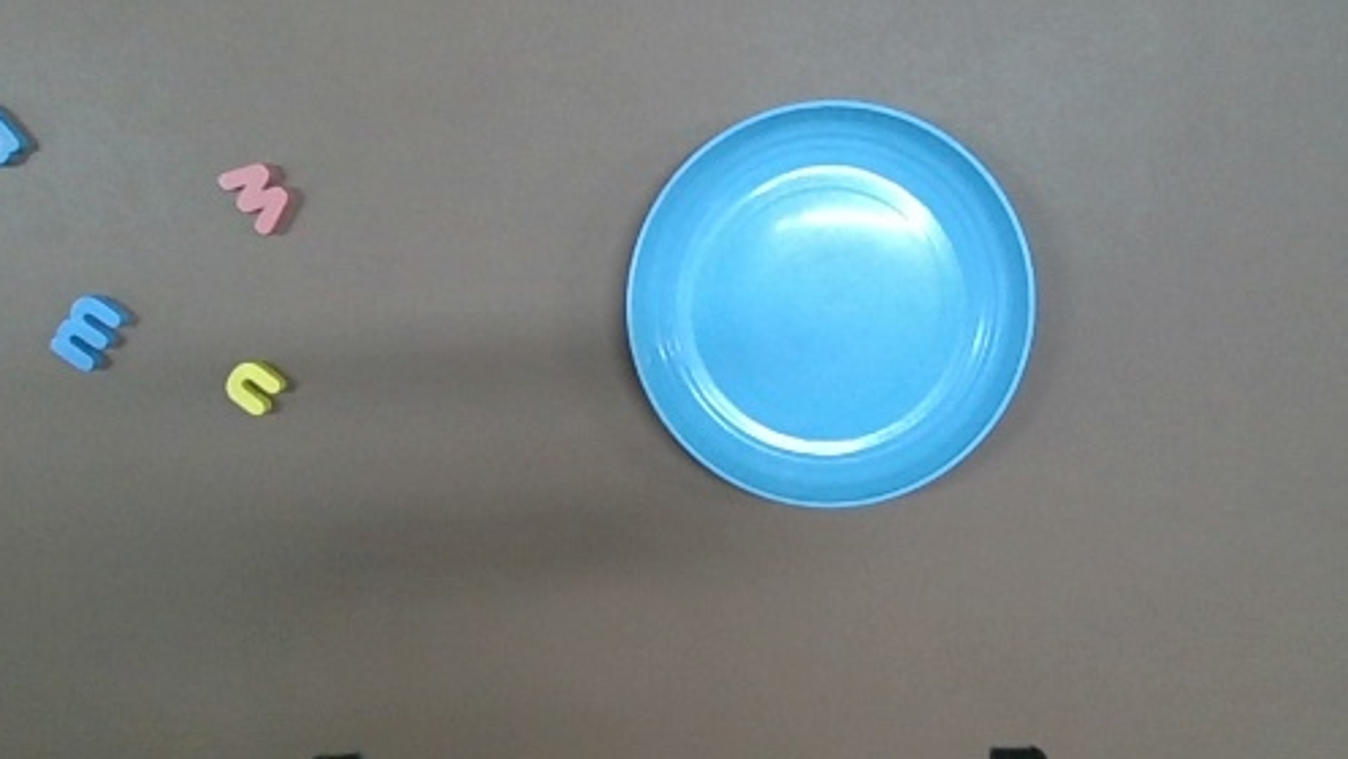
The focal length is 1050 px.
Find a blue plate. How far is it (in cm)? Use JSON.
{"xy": [834, 272], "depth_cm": 52.3}
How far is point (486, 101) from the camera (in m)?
0.515
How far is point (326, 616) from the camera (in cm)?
55.7
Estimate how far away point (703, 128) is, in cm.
51.7
